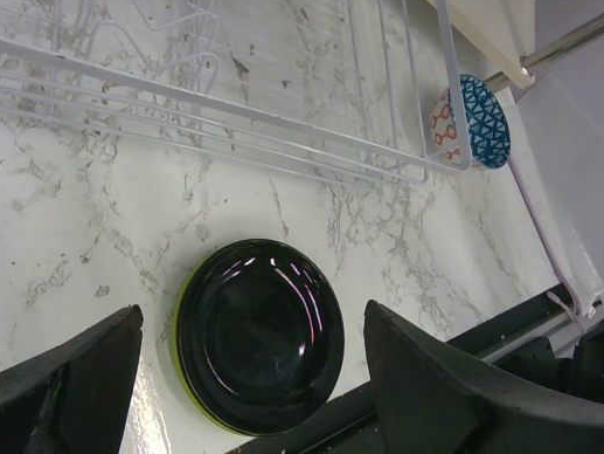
Input: I need the approach-axis distance from the fingertips to the black plate at (x=258, y=327). Use centimetres.
Output: 11.2 centimetres
Input: How much farther forward along the gripper's pointing direction is the dish rack at (x=245, y=69) than the fingertips (centimetres)?
Output: 32.9 centimetres
Input: teleop check: sideways distance from claw to the dish rack at (x=245, y=69) (centimetres)?
Output: left: 0.8 centimetres
